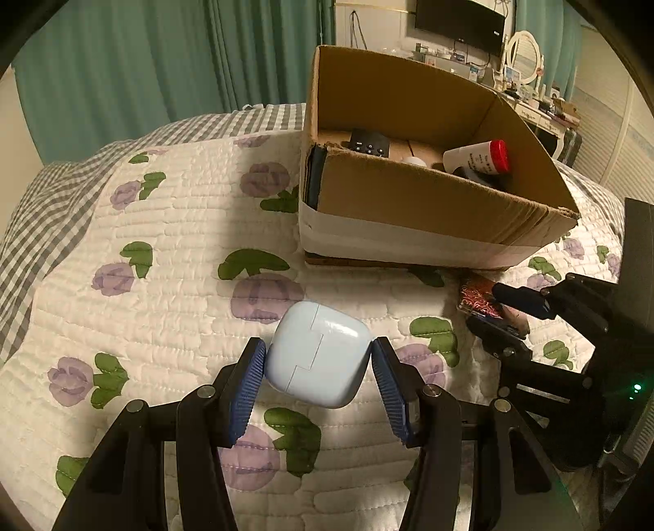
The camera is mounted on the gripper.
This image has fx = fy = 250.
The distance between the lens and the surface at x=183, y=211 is 20.2 cm.
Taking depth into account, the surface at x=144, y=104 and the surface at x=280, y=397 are 135.5 cm apart.
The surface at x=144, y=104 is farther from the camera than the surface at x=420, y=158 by 50.9 cm.
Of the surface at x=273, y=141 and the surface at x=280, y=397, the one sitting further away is the surface at x=273, y=141.
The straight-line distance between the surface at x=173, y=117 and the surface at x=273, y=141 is 131.7 cm.
